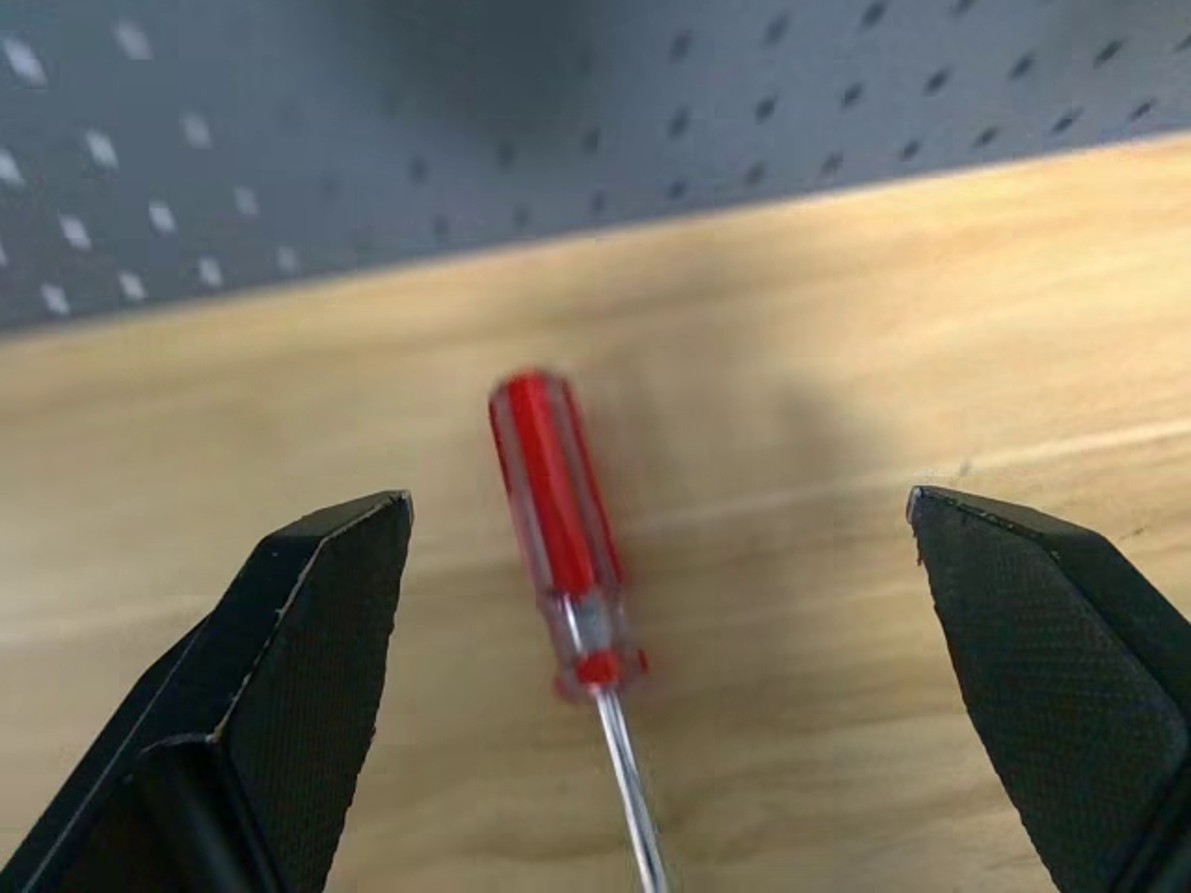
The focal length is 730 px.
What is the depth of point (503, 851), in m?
0.162
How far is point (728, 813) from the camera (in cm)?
16.3
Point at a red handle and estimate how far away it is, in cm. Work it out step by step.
Position in the image: (557, 514)
Endpoints: (520, 374), (607, 690)
Size in pixels = √((607 - 520)² + (690 - 374)²) = 328 px
Actual size ≈ 8.0 cm
Depth = focal length · actual size / size in pixels = 730 · 8.0 / 328 = 17.8 cm
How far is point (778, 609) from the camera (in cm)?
18.1
